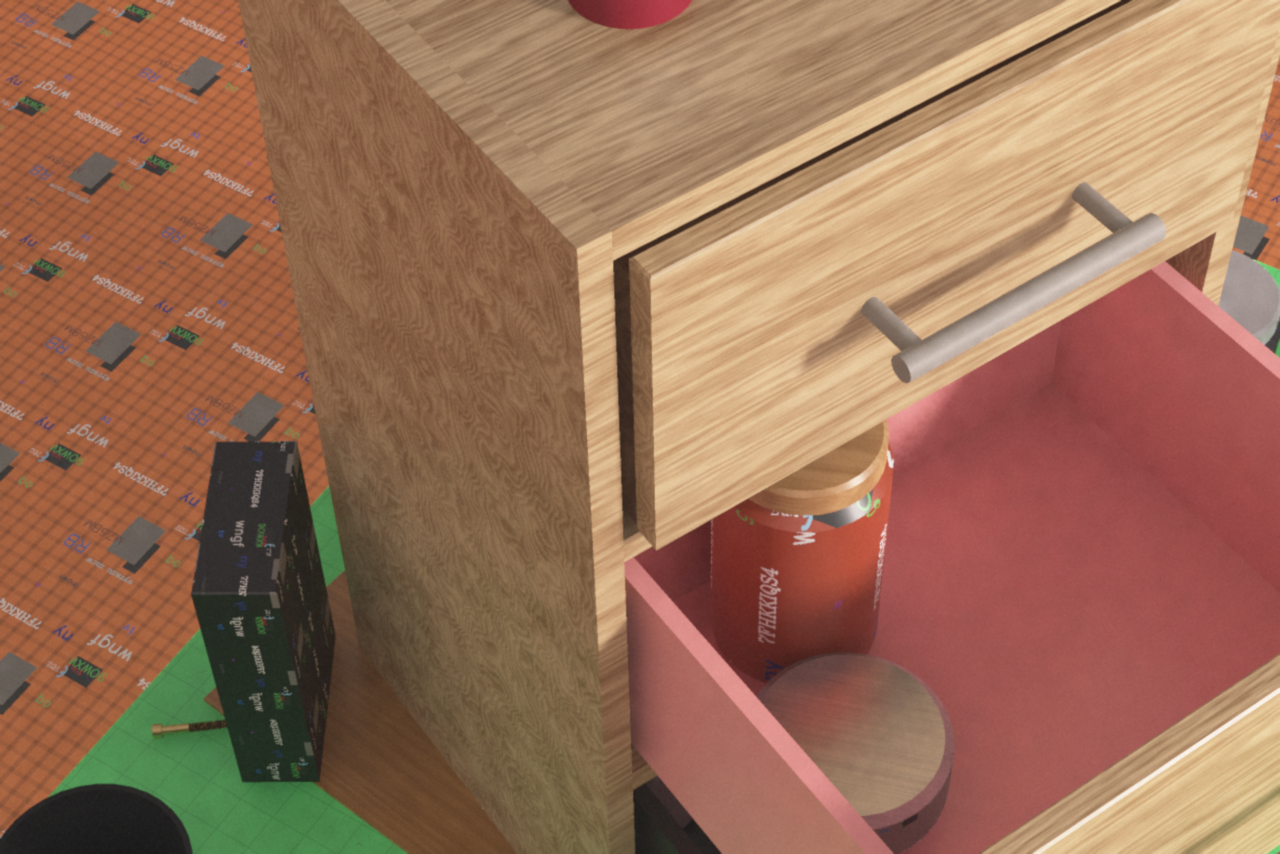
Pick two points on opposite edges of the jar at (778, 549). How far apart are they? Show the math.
Physical size ≈ 7.0 cm
Edges: (711, 549), (884, 551)
Size in pixels = √((884 − 711)² + (551 − 549)²) = 173 px
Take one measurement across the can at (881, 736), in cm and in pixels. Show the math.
Physical size ≈ 8.2 cm
Edges: (812, 657), (943, 806)
Size in pixels = √((943 − 812)² + (806 − 657)²) = 198 px
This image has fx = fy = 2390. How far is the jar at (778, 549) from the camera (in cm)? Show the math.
Depth = focal length × physical size ÷ size in pixels = 2390 × 7.0 ÷ 173 = 96.7 cm
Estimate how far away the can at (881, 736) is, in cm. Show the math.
Depth = focal length × physical size ÷ size in pixels = 2390 × 8.2 ÷ 198 = 99.0 cm
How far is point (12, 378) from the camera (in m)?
2.360
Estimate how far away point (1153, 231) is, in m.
0.865
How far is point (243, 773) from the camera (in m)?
1.194
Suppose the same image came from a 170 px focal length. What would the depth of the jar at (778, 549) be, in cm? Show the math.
Depth = focal length × physical size ÷ size in pixels = 170 × 7.0 ÷ 173 = 6.9 cm
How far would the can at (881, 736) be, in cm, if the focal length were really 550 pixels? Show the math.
Depth = focal length × physical size ÷ size in pixels = 550 × 8.2 ÷ 198 = 22.8 cm
